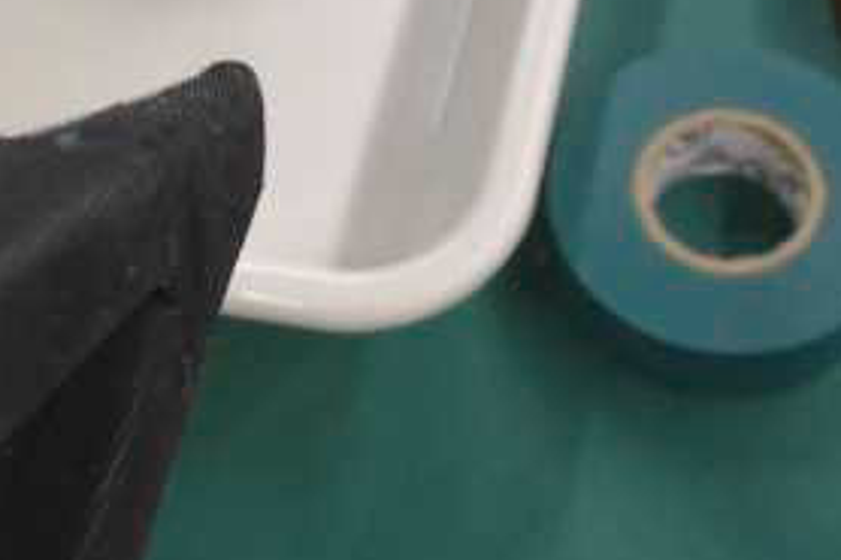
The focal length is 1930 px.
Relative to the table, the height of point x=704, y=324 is 0.8 inches.
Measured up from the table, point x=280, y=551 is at 0.0 inches.
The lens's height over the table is 13.1 inches.
